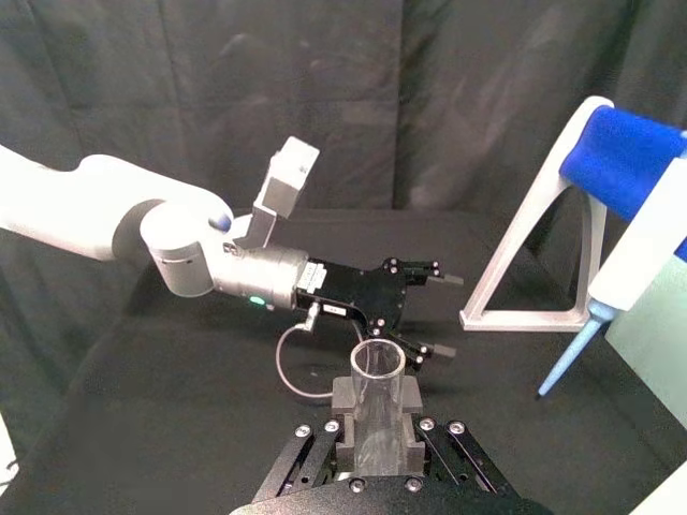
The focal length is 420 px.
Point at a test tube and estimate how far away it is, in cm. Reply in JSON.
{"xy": [378, 359], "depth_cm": 14.5}
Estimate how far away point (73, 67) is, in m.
0.698
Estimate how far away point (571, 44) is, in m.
0.666
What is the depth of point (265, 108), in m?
0.724
